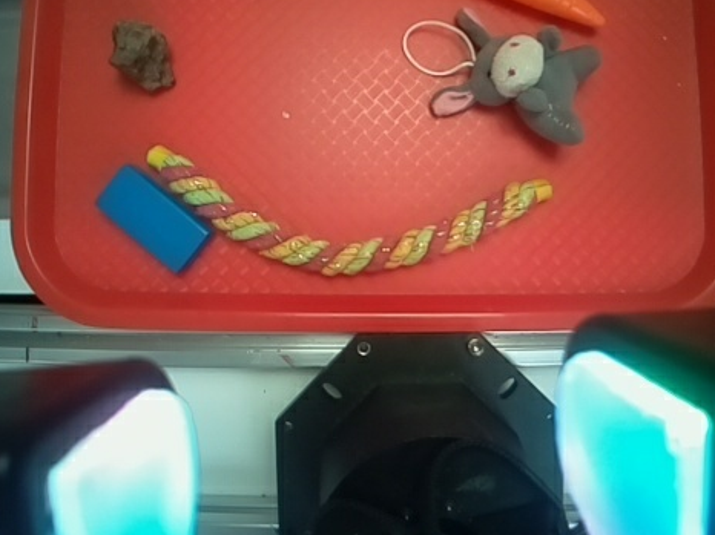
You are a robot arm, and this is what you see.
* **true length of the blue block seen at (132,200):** 62 millimeters.
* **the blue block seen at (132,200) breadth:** 30 millimeters.
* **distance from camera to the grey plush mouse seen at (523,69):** 251 millimeters.
